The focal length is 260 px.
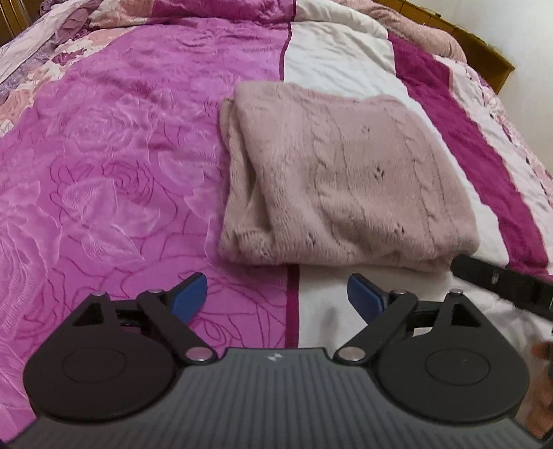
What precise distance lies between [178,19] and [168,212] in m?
0.626

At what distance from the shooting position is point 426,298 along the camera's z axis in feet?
0.623

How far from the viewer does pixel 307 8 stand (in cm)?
53.0

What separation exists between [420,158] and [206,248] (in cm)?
18.3

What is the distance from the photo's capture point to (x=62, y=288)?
4.53 inches

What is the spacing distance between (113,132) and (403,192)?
0.892ft

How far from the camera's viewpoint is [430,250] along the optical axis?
158 millimetres

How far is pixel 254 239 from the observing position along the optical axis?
0.495 feet

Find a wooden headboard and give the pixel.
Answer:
(484, 45)

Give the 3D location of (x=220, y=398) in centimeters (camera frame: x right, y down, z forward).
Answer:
(-1.2, 3.9, 4.5)

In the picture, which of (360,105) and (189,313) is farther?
(360,105)

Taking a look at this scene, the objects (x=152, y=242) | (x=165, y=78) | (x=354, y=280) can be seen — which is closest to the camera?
(x=354, y=280)

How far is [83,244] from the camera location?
0.140 metres

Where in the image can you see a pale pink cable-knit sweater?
(346, 180)

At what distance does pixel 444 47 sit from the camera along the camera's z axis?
659 mm

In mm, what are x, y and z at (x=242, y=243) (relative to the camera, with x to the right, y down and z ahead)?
(-20, 16, 153)

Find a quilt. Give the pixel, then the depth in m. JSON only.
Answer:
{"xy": [121, 173], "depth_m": 0.194}

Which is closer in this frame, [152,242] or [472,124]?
[152,242]

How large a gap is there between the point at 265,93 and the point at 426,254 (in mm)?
198

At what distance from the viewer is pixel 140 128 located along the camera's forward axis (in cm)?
22.8
